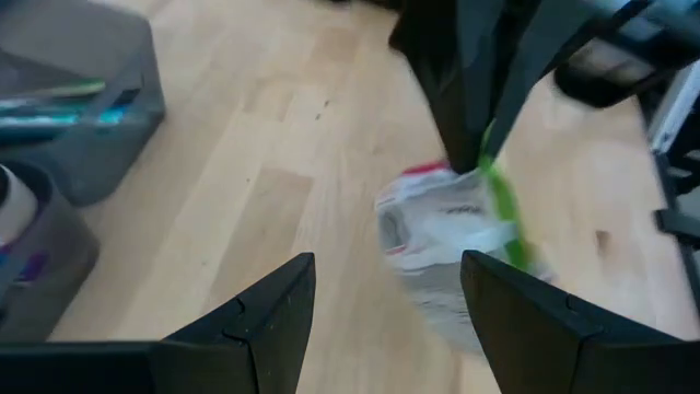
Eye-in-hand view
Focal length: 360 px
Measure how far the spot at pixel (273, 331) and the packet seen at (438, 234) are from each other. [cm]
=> 8cm
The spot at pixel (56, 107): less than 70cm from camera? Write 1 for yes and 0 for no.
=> 1
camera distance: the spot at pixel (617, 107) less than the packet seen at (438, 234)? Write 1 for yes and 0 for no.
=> 0
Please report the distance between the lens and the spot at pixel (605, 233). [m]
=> It's about 0.35m away.
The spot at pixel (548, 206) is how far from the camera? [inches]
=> 14in, roughly.
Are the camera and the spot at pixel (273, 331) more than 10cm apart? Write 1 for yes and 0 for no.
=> 0
